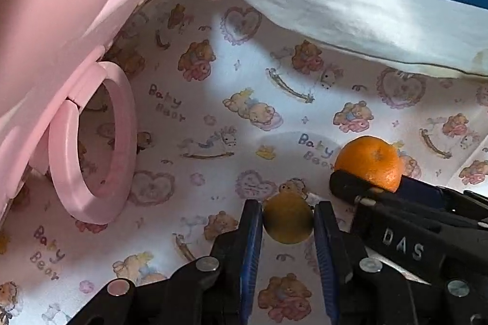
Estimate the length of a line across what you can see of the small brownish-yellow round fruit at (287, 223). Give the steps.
True size ≈ 2.2 cm
Edge pixels: (286, 190), (288, 243)
Size in pixels = √((288 − 286)² + (243 − 190)²) = 53 px
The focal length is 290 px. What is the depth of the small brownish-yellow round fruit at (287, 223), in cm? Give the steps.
Distance from the camera = focal length × true size ÷ size in pixels = 290 × 2.2 ÷ 53 = 12.0 cm
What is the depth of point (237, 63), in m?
0.210
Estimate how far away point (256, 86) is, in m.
0.217
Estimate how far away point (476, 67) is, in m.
0.132
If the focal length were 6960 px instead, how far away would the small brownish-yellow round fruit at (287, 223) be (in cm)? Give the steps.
Distance from the camera = focal length × true size ÷ size in pixels = 6960 × 2.2 ÷ 53 = 288.9 cm
